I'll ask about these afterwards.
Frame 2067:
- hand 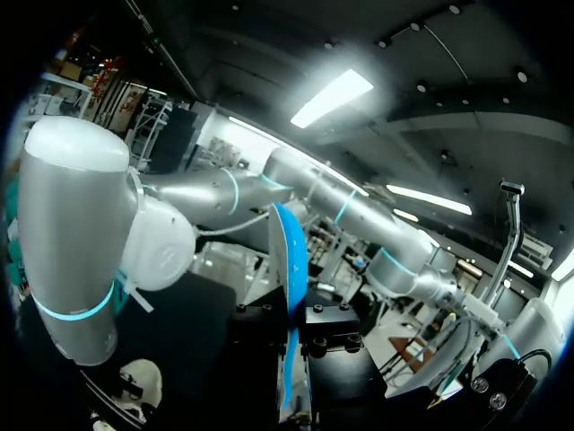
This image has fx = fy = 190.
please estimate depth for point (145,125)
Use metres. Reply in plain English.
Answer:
In camera coordinates, point (145,125) has a depth of 2.60 m.
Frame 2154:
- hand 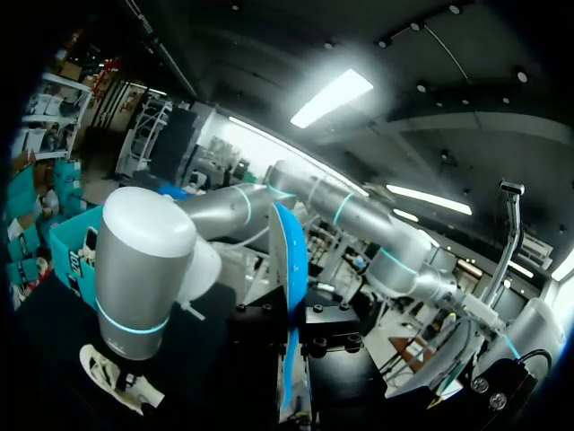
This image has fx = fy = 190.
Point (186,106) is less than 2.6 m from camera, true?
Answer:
No
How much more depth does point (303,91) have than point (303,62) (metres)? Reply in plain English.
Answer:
Depth-wise, point (303,91) exceeds point (303,62) by 0.95 m.
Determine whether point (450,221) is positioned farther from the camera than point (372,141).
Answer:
Yes
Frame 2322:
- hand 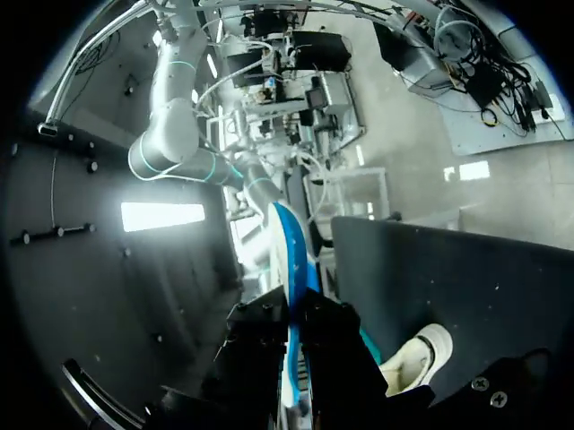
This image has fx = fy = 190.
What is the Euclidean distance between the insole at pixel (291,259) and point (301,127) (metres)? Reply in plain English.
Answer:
The direct distance between the insole at pixel (291,259) and point (301,127) works out to 3.29 m.
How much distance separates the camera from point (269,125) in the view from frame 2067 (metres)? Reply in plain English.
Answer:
Point (269,125) in the view from frame 2067 has a depth from the camera of 4.96 m.
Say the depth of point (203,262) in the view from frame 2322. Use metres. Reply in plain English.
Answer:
The depth at point (203,262) in the view from frame 2322 is 4.42 m.
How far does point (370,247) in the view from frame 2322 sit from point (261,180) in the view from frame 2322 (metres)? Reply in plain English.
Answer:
Measured in 3D, the distance from point (261,180) in the view from frame 2322 to point (370,247) in the view from frame 2322 is 0.33 m.
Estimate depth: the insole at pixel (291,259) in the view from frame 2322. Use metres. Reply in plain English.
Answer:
Looking through the camera, the insole at pixel (291,259) in the view from frame 2322 is about 0.09 m away.
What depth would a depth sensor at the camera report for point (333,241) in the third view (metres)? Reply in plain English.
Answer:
Measured from the camera, point (333,241) in the third view is 0.79 m away.
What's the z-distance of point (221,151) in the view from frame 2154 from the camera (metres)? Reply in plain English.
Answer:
The image puts point (221,151) in the view from frame 2154 at a depth of 4.88 m.
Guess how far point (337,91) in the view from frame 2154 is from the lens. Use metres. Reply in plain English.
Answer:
Point (337,91) in the view from frame 2154 has a depth from the camera of 1.64 m.
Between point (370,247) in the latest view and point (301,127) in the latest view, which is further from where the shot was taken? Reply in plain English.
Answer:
Of point (301,127) in the latest view and point (370,247) in the latest view, the more distant from the viewpoint is point (301,127) in the latest view.
